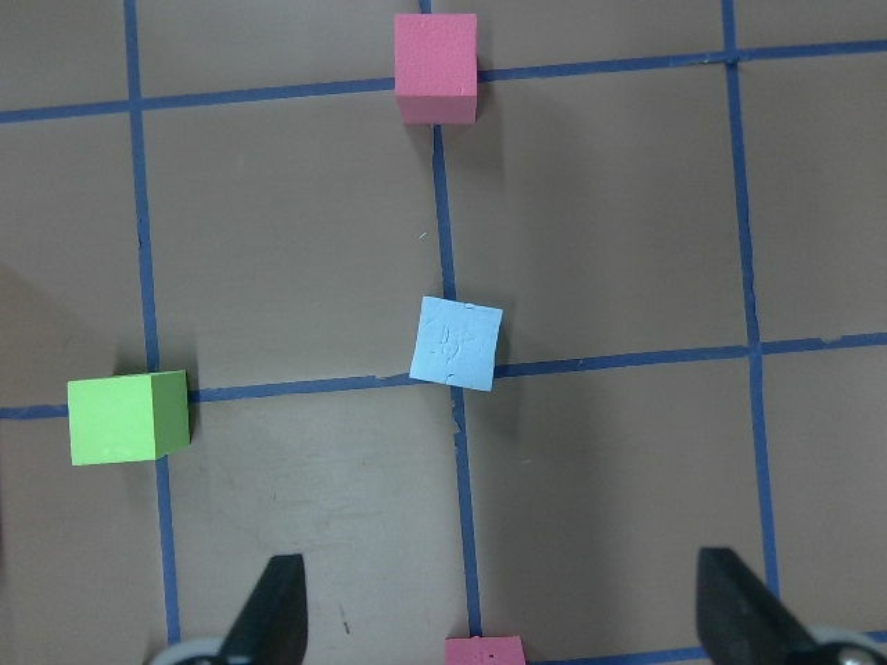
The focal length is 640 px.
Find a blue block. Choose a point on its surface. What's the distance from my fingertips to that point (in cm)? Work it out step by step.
Where the fingertips would meet: at (497, 565), depth ≈ 16.0 cm
Blue block: at (458, 335), depth ≈ 45.4 cm
Ahead = object depth − fingertip depth = 45.4 − 16.0 = 29.4 cm
Right of the fingertips ≈ -0.5 cm
Down from the fingertips ≈ -5.7 cm
Straight-line distance = √(ahead² + right² + down²) = √(29.4² + (-0.5)² + (-5.7)²) = 30.0 cm
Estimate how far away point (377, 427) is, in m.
0.512
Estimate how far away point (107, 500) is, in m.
0.510
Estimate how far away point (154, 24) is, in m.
0.517
